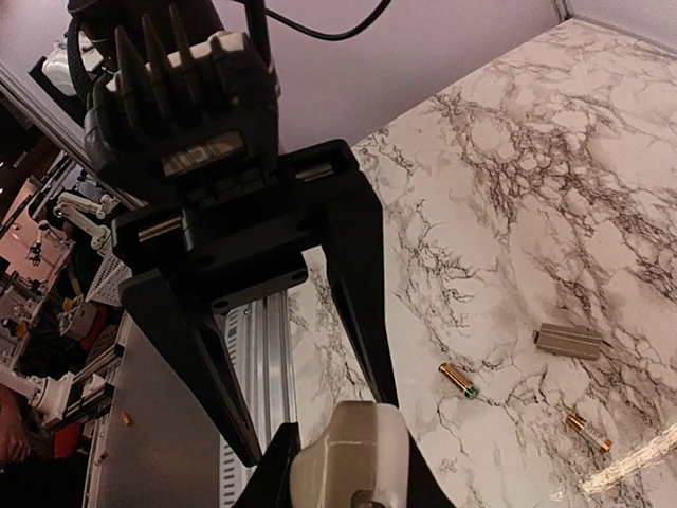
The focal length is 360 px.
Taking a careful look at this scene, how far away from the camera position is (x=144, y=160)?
0.223 feet

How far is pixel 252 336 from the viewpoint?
496mm

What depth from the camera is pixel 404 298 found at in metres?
0.388

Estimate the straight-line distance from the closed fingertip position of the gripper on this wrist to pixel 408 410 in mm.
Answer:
242

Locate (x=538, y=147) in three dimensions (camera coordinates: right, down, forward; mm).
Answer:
(261, -130, 393)

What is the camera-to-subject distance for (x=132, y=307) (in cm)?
11.1

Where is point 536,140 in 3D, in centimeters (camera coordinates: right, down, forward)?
(26.5, -14.2, 40.2)

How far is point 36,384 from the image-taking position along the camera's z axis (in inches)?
28.21

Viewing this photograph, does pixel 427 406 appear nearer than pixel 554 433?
No

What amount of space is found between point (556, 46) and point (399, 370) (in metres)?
0.603

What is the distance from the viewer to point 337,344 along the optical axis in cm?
40.2

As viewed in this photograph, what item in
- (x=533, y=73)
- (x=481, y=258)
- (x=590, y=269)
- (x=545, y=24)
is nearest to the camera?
(x=590, y=269)

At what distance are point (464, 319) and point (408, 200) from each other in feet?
0.668

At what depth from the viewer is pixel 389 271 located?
42.5 centimetres

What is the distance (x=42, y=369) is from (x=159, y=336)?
3327 mm

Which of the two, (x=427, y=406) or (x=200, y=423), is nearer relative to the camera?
(x=427, y=406)

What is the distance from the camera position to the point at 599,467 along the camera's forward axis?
0.180 meters

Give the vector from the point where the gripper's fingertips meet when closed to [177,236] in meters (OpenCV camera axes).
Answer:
(-0.060, -0.057, 0.036)

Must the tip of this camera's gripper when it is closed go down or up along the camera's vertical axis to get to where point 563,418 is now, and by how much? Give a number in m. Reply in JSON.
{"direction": "down", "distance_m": 0.077}

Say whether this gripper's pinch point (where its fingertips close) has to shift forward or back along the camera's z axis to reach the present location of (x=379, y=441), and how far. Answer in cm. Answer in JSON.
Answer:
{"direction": "back", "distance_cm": 3.8}

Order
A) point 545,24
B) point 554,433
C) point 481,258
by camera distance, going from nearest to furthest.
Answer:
point 554,433
point 481,258
point 545,24

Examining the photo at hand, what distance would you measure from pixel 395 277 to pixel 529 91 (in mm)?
361

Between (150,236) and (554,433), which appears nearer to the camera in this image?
(150,236)

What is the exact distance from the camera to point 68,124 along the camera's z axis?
594 millimetres

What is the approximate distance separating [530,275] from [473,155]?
0.212 metres

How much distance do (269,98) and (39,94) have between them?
816 mm

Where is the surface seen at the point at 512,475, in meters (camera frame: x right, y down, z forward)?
(0.138, 0.170, 0.217)
